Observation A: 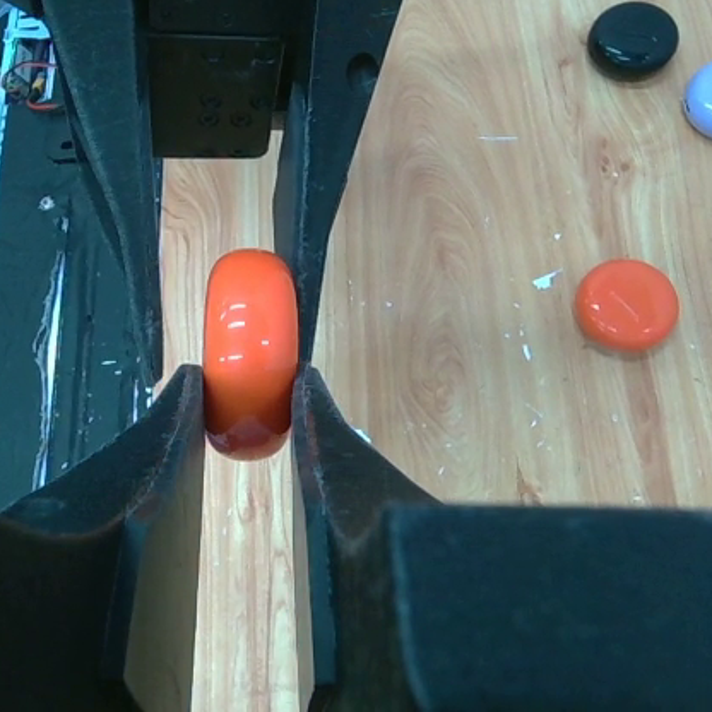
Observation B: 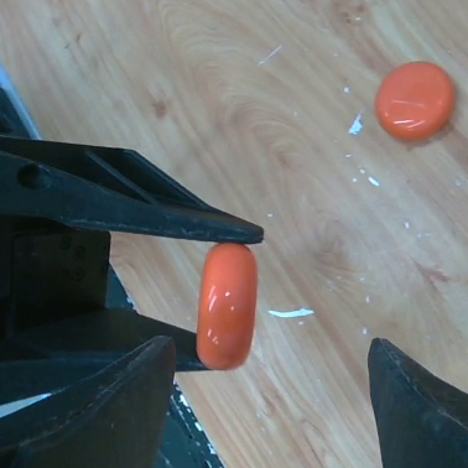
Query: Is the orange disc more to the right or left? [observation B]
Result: Right
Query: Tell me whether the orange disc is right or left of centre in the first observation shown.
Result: Left
